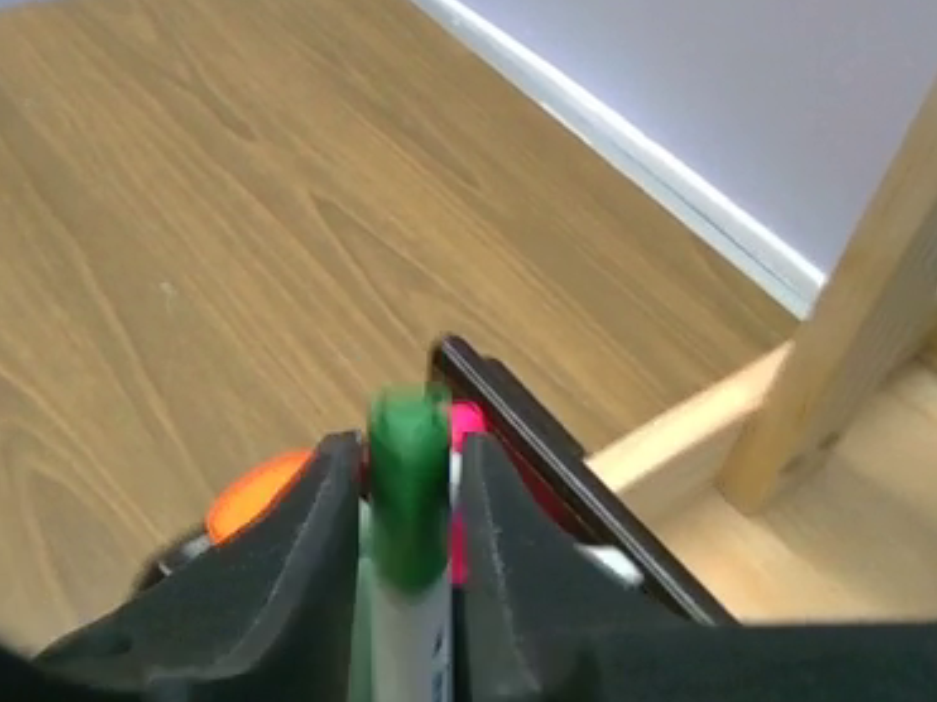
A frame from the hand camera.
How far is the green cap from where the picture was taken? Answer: around 13.7 centimetres
